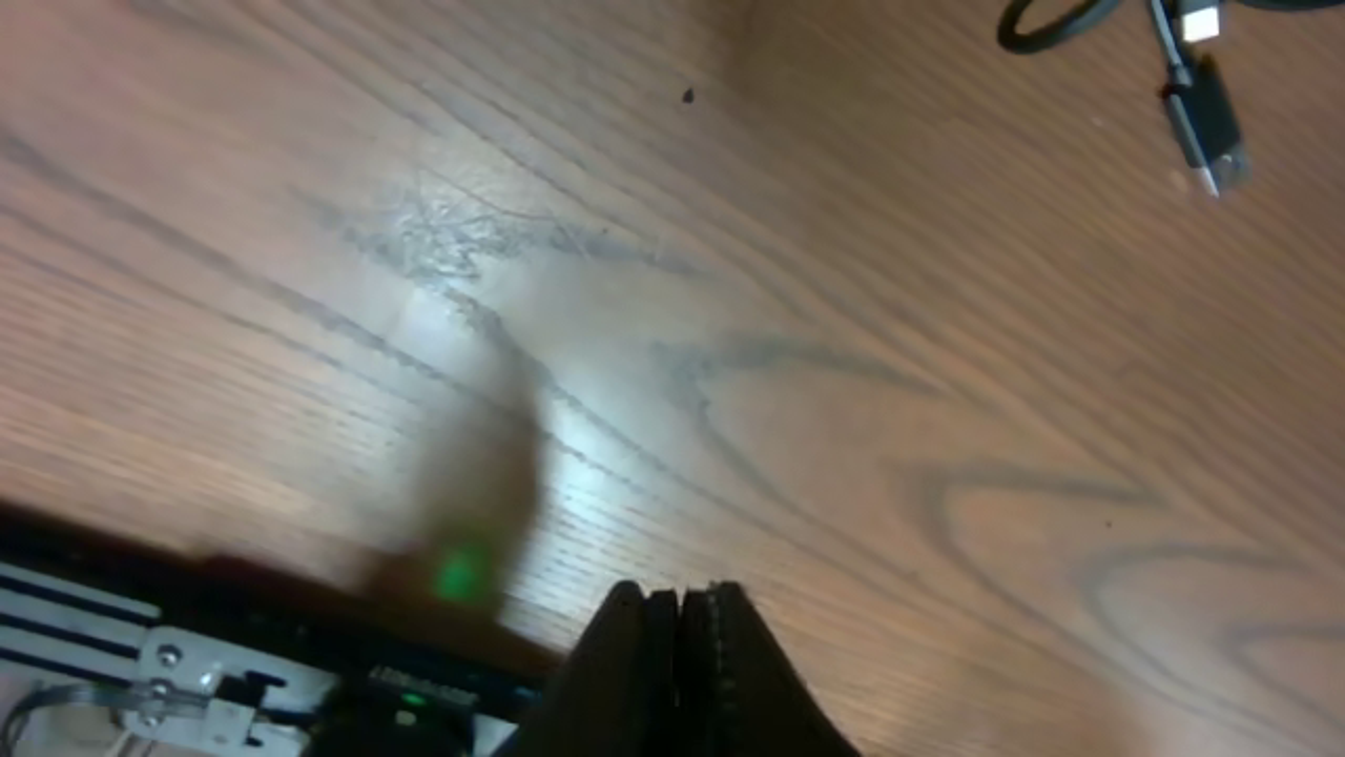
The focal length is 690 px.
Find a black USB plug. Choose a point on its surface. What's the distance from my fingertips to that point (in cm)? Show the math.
Where the fingertips would meet: at (671, 621), depth: about 9.5 cm
Black USB plug: at (1198, 104), depth: about 20.1 cm
Forward = object depth - fingertip depth = 20.1 - 9.5 = 10.6 cm
Right of the fingertips: about 15.6 cm
Down from the fingertips: about -11.6 cm
Distance = sqrt(forward^2 + right^2 + down^2) = sqrt(10.6^2 + 15.6^2 + (-11.6)^2) = 22.1 cm
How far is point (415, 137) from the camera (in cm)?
20.2
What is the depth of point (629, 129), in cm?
20.4
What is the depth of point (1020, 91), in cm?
20.4
